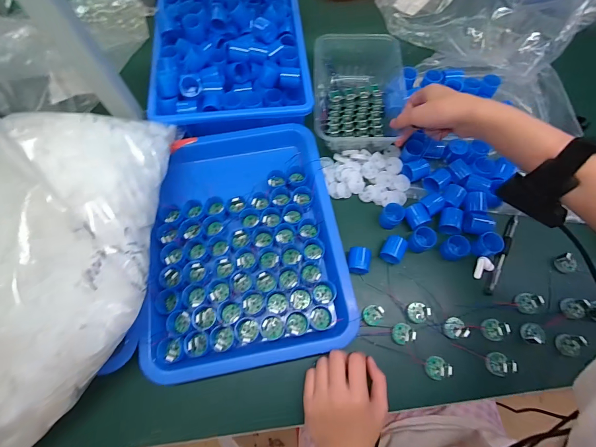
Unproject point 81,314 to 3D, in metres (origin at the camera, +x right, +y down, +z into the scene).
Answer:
(-0.205, 0.087, 0.282)

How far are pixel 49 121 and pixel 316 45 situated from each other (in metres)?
0.39

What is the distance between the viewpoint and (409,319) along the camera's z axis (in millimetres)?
387

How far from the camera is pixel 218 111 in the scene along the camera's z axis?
44.8cm

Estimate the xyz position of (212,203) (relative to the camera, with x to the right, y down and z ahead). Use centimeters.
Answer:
(-12.3, -2.8, 42.7)

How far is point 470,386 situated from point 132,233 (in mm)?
457

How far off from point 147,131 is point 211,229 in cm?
15.5

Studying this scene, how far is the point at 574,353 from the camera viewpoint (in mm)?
367

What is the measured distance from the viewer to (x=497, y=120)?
12.26 inches

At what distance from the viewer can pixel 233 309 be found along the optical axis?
1.251 feet

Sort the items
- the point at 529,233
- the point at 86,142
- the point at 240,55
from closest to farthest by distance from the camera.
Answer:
the point at 86,142
the point at 529,233
the point at 240,55

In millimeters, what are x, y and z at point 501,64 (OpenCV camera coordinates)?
(339, -265, 495)

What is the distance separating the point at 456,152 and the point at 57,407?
0.58 meters

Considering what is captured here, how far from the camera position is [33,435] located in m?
0.29

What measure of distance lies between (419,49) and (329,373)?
588 millimetres

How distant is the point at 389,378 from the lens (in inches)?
16.39

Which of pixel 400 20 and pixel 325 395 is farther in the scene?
pixel 400 20

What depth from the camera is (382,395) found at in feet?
1.12

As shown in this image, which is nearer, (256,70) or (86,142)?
(86,142)

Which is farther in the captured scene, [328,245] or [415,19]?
[415,19]

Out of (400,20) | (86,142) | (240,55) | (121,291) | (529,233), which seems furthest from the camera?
(400,20)

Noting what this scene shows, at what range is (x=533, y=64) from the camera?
486 millimetres

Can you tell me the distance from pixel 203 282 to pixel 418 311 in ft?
0.92
